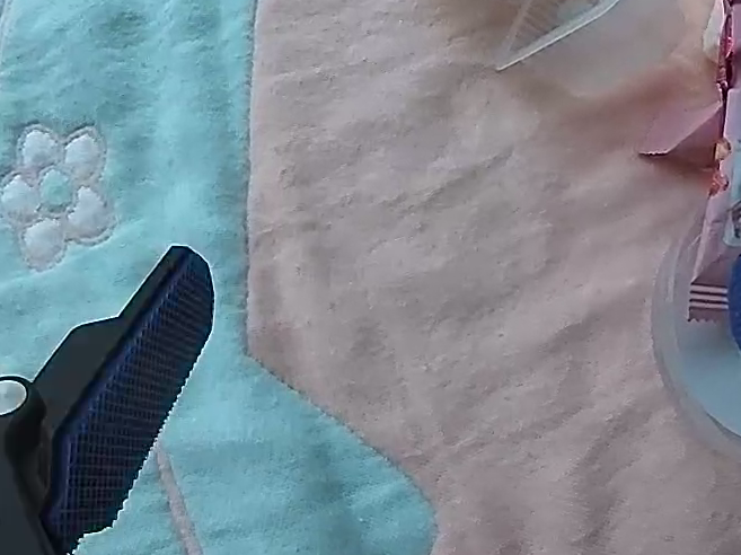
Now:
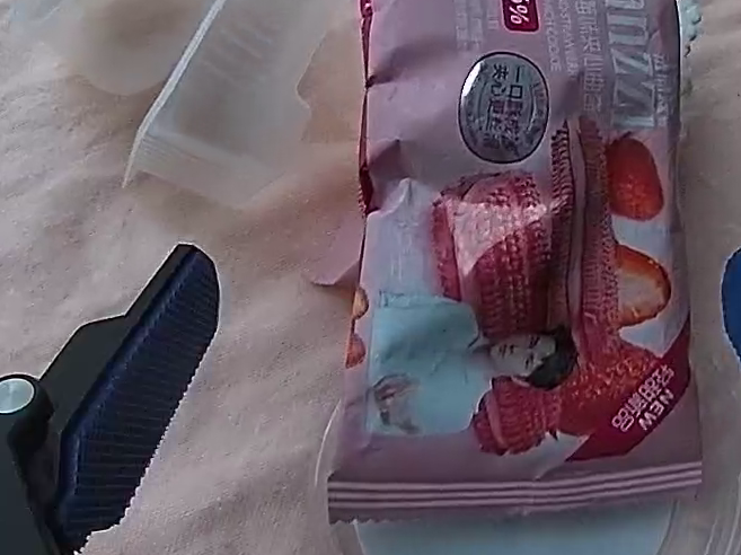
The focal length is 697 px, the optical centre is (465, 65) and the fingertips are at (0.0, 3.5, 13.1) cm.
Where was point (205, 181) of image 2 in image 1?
[570, 73]
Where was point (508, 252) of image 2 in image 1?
out of view
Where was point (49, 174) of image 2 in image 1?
[414, 57]
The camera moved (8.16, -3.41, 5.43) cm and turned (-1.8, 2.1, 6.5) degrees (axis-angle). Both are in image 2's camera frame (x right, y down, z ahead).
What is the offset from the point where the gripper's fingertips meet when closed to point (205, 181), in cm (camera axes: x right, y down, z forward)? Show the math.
Same point in image 1: (570, 73)
Lens distortion: significant, but it mostly cancels in the depth
Corrected for the turn = (570, 73) rotated by (1.8, -2.1, -6.5) degrees = (543, 41)
Parallax in x = 543 - 205 = 338 px
Pixels from centre = 543 - 465 = 78 px
Depth = (focal length * move right - pixels from centre * move ahead) / parallax = (697 * 8.16 - 78 * 5.43) / 338 = (5687.52 - 423.54) / 338 = 5263.98 / 338 = 15.6 cm
Right of the camera ≈ -6.2 cm
Down from the camera ≈ 2.7 cm
From the fingertips = (right, down, depth) - fingertips = (-6.2, 2.7, 15.6) - (0.0, 3.5, 13.1) = (-6.2, -0.8, 2.5) cm
Between the fingers? no
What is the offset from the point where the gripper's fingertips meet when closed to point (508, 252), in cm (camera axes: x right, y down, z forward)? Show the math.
Same point in image 1: out of view, so can't triangulate
Depth by eye ≈ 12.1 cm
Right of the camera = (x - centre x) * depth / focal length = (508 - 465) * 12.1 / 697 = 0.7 cm
Down from the camera = (y - centre y) * depth / focal length = (252 - 65) * 12.1 / 697 = 3.2 cm
From the fingertips = (right, down, depth) - fingertips = (0.7, 3.2, 12.1) - (0.0, 3.5, 13.1) = (0.7, -0.3, -1.0) cm
Between the fingers? yes
